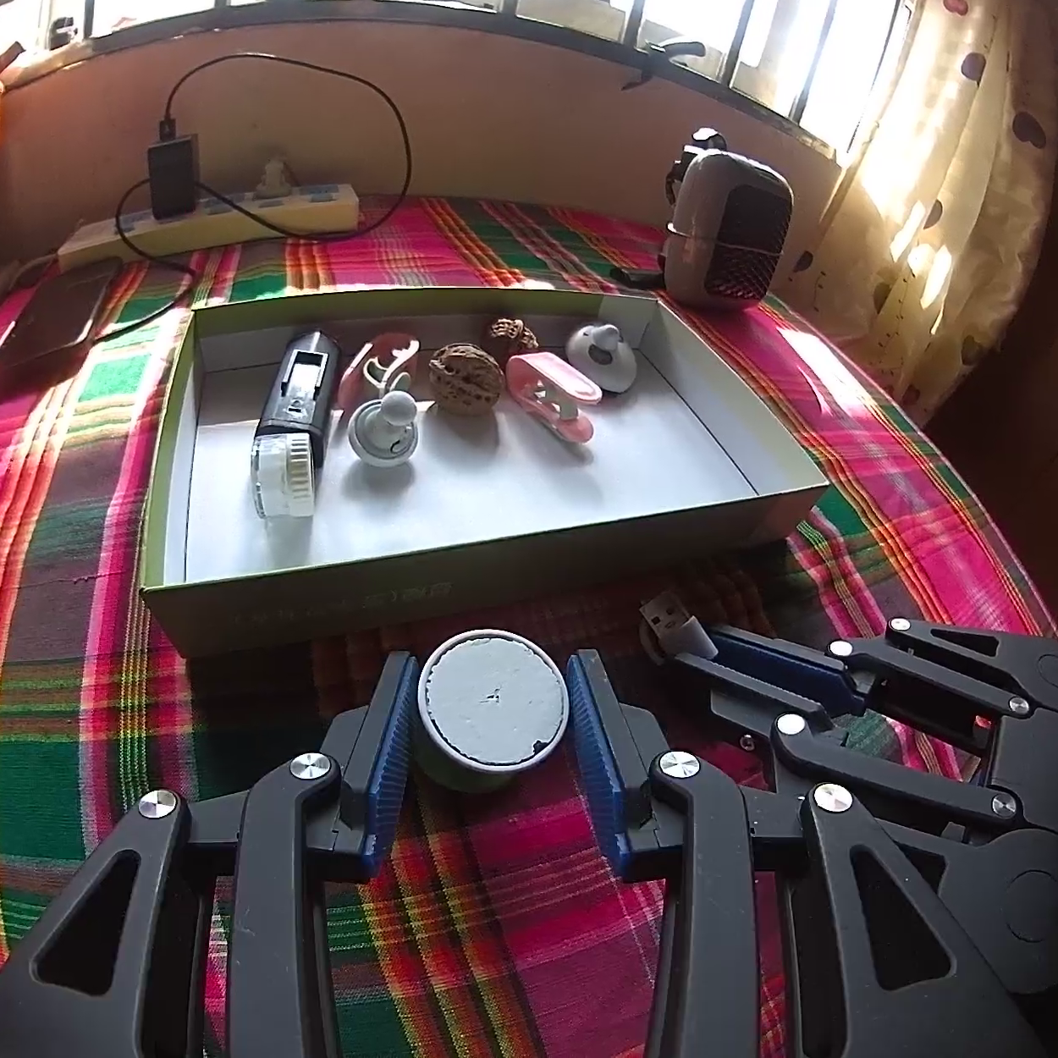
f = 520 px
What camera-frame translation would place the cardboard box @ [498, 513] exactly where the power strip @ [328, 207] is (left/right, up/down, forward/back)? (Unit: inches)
5.1 inches left, 9.7 inches up and 5.8 inches forward.

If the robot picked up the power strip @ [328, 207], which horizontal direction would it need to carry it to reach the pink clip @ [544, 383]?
Right.

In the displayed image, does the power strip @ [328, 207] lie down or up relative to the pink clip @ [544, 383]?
Up.

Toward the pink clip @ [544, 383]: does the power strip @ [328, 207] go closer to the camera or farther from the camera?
Closer.

